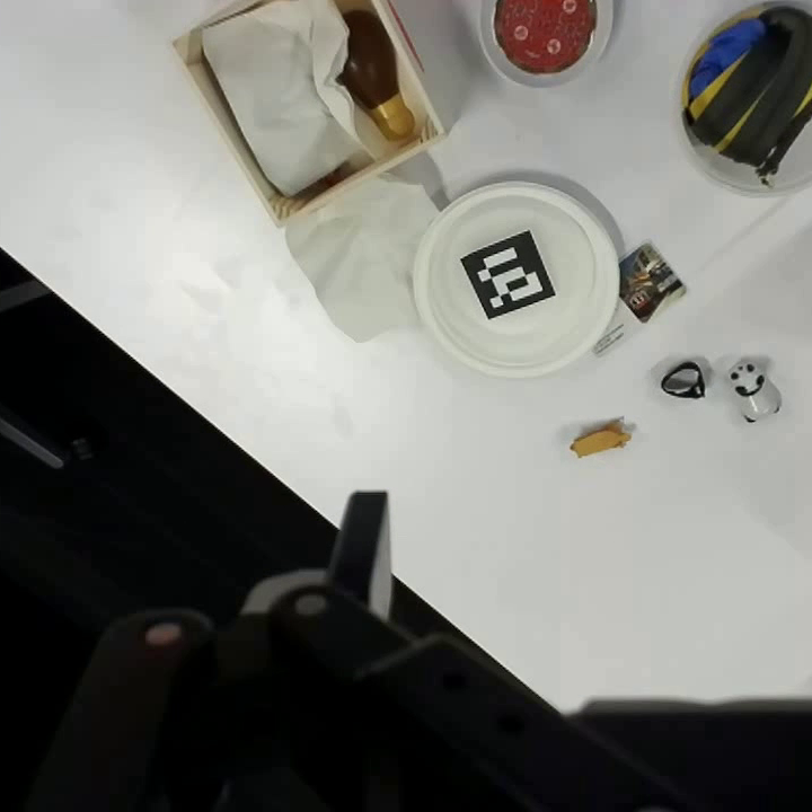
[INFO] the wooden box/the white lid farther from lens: The white lid
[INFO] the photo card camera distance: 24.5 in
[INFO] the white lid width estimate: 6.0 in
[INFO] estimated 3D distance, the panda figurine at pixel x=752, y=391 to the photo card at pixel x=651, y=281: 4.8 in
